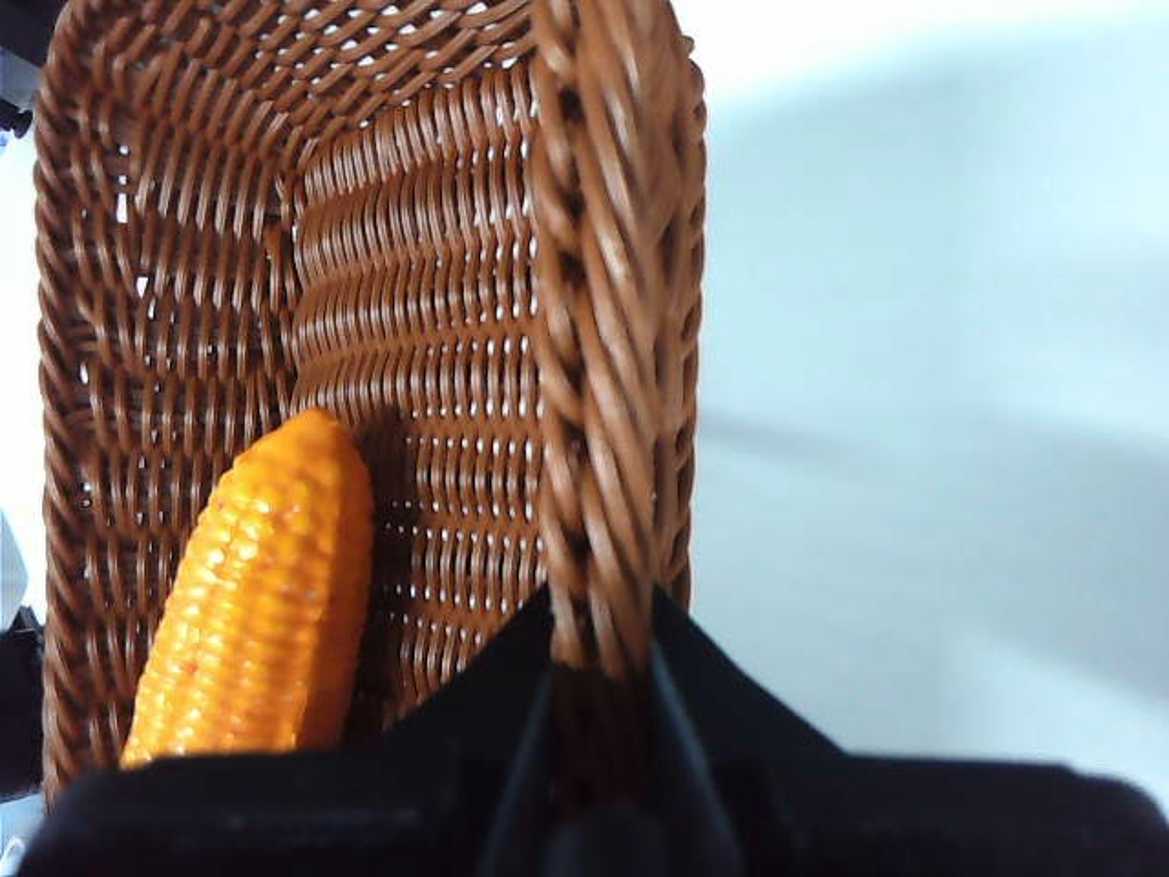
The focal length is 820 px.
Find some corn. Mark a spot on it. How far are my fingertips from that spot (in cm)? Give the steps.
Where the fingertips would meet: at (598, 594), depth ≈ 13.4 cm
Corn: at (258, 594), depth ≈ 18.0 cm
Forward = object depth - fingertip depth = 18.0 - 13.4 = 4.6 cm
Right of the fingertips ≈ -7.4 cm
Down from the fingertips ≈ 0.9 cm
Distance = √(forward² + right² + down²) = √(4.6² + (-7.4)² + 0.9²) = 8.8 cm
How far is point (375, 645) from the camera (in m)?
0.209
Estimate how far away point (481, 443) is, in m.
0.194
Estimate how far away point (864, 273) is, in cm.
30.7
